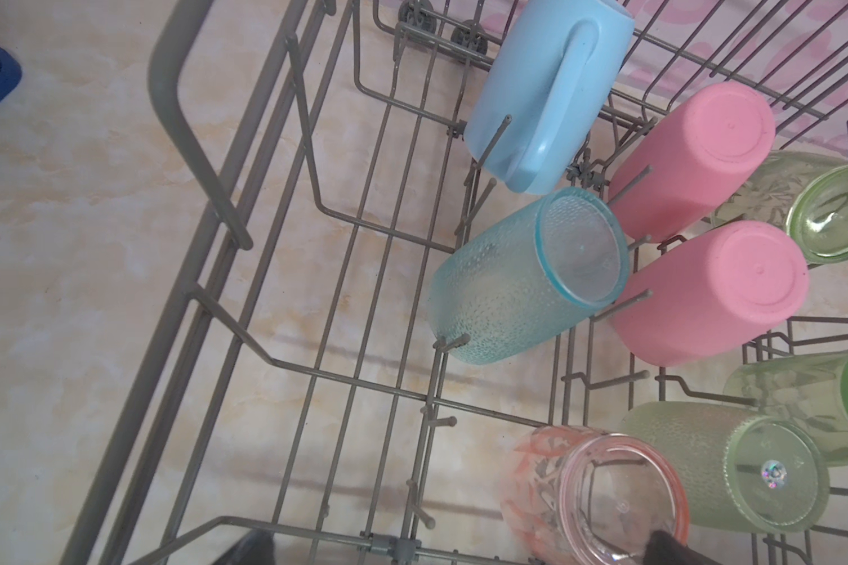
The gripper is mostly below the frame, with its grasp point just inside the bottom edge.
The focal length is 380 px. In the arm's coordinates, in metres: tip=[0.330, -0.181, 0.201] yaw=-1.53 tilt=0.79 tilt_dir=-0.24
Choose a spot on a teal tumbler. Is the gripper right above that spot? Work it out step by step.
Teal tumbler: at (545, 268)
Spot straight below the gripper: (377, 493)
Gap right in the picture ≈ 0.056 m
Gap up in the picture ≈ 0.100 m
Picture right, in the arm's axes = (cos(yaw), sin(yaw)) = (cos(-1.53), sin(-1.53)) = (0.041, -0.999)
Picture up, in the arm's axes = (-sin(yaw), cos(yaw)) = (0.999, 0.041)
Move = gap right · picture right + gap up · picture up = 0.056 · (0.041, -0.999) + 0.100 · (0.999, 0.041) = (0.102, -0.052) m
Target = tip + move = (0.330, -0.181) + (0.102, -0.052) = (0.432, -0.233) m
Distance to move = √(0.102² + (-0.052)²) = 0.114 m
Lined up (within 0.02 m)? 0.114 ≥ 0.02, so no
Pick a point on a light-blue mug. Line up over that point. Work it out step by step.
Light-blue mug: at (556, 66)
Spot straight below the gripper: (377, 493)
Gap right in the picture ≈ 0.076 m
Gap up in the picture ≈ 0.224 m
Picture right, in the arm's axes = (cos(yaw), sin(yaw)) = (cos(-1.53), sin(-1.53)) = (0.041, -0.999)
Picture up, in the arm's axes = (-sin(yaw), cos(yaw)) = (0.999, 0.041)
Move = gap right · picture right + gap up · picture up = 0.076 · (0.041, -0.999) + 0.224 · (0.999, 0.041) = (0.227, -0.067) m
Target = tip + move = (0.330, -0.181) + (0.227, -0.067) = (0.557, -0.248) m
Distance to move = √(0.227² + (-0.067)²) = 0.237 m
Lined up to begin with (within 0.02 m)? 0.237 ≥ 0.02, so no
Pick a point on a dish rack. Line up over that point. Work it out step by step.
Dish rack: at (432, 35)
Spot straight below the gripper: (377, 493)
Gap right in the picture ≈ 0.026 m
Gap up in the picture ≈ 0.360 m
Picture right, in the arm's axes = (cos(yaw), sin(yaw)) = (cos(-1.53), sin(-1.53)) = (0.041, -0.999)
Picture up, in the arm's axes = (-sin(yaw), cos(yaw)) = (0.999, 0.041)
Move = gap right · picture right + gap up · picture up = 0.026 · (0.041, -0.999) + 0.360 · (0.999, 0.041) = (0.361, -0.011) m
Target = tip + move = (0.330, -0.181) + (0.361, -0.011) = (0.691, -0.192) m
Distance to move = √(0.361² + (-0.011)²) = 0.361 m
Lined up to begin with (within 0.02 m)? 0.361 ≥ 0.02, so no
